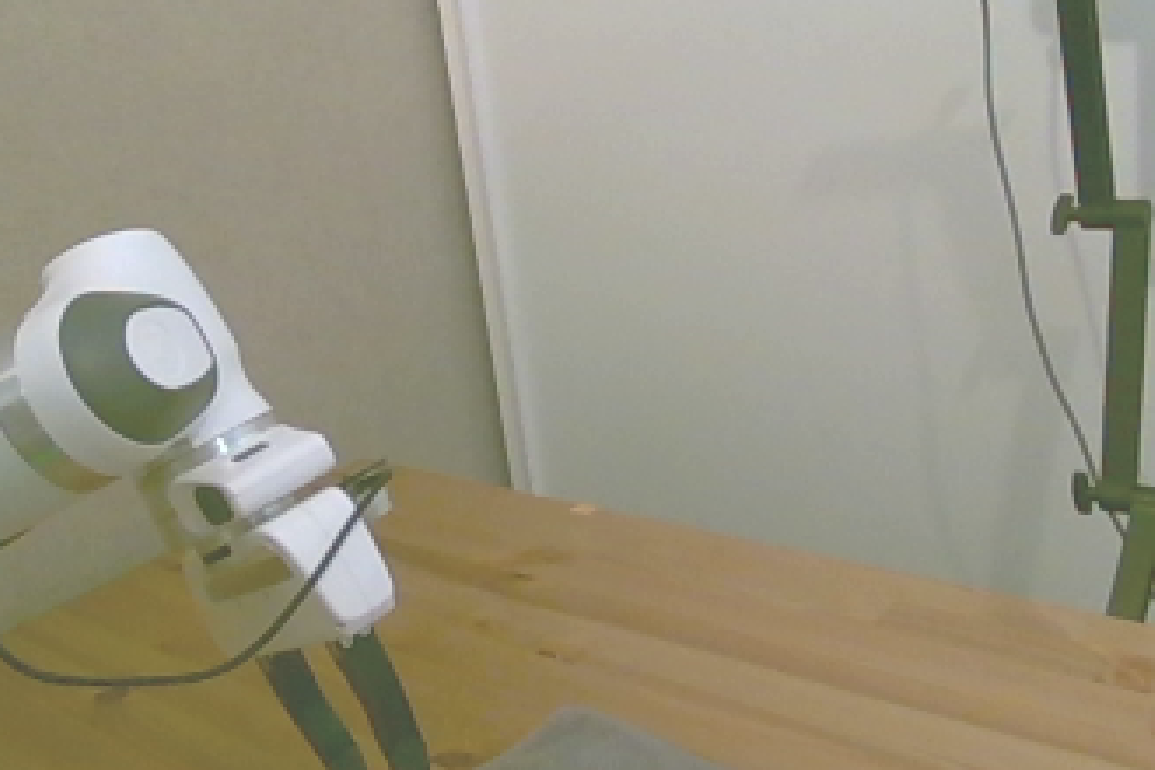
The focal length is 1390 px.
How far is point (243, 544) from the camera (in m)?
0.74
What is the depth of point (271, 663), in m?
0.83
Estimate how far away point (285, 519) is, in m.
0.72
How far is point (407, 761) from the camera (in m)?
0.76
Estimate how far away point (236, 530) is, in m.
0.75
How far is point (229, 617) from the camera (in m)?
0.83
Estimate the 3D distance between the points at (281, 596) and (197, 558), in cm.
9.8
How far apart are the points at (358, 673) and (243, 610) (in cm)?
10.1
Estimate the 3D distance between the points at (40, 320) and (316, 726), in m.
0.30
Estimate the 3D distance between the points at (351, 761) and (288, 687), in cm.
5.9
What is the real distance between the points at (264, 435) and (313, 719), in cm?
18.3
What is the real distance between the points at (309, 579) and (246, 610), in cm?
11.5
